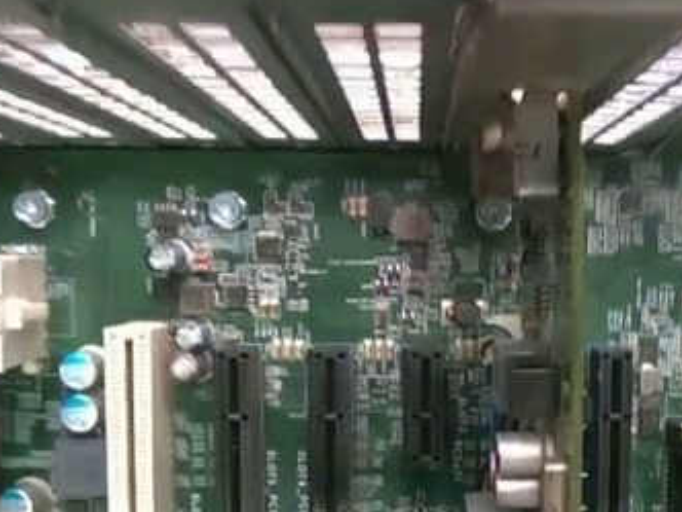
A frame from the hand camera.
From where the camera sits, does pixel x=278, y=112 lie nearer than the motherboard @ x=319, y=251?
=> yes
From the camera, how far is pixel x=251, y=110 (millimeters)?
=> 142 mm
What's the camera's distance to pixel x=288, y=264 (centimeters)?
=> 18.7 cm
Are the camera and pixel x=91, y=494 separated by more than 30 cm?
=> no
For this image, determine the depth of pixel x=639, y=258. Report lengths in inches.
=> 7.0 in
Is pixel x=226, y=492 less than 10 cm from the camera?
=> no
